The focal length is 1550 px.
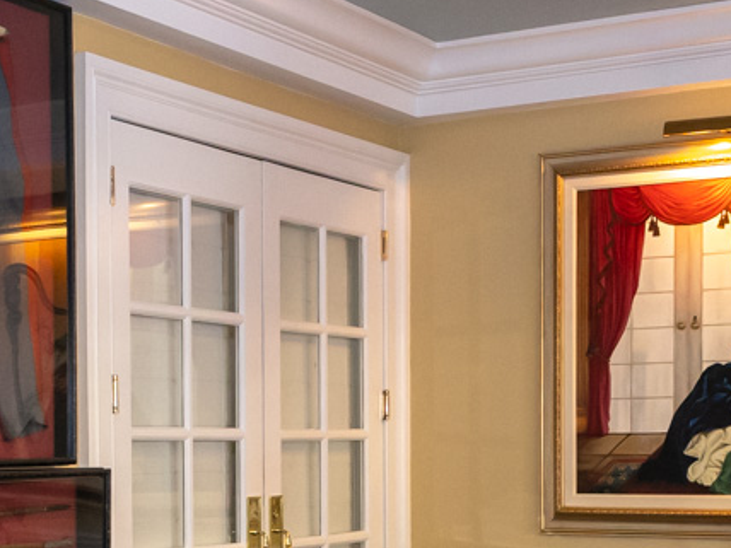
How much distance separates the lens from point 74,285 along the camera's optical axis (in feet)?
15.0

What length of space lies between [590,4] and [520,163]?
0.79 meters

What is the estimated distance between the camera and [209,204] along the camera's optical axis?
5.24m

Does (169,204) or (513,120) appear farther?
(513,120)

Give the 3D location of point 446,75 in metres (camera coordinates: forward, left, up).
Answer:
(6.09, -0.32, 0.77)

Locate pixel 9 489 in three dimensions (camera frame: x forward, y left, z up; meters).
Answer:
(4.21, 0.96, -0.58)

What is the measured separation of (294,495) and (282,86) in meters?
1.48

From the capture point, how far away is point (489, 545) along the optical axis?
6010 millimetres

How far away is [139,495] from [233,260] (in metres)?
0.92

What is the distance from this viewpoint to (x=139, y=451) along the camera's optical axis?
4874 mm

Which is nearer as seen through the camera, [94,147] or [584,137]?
[94,147]

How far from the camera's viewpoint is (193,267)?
5.16 m

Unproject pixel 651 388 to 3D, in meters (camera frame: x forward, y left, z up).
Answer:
(5.70, -1.07, -0.43)

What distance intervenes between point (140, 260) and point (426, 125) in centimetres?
177

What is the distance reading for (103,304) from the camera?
470 centimetres

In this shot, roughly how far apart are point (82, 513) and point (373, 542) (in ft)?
5.95

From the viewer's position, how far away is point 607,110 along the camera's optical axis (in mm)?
5875

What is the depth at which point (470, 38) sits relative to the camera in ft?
19.5

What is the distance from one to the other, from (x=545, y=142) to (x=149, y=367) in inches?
75.7

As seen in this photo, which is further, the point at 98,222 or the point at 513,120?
the point at 513,120

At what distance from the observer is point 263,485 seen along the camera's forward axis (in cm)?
540
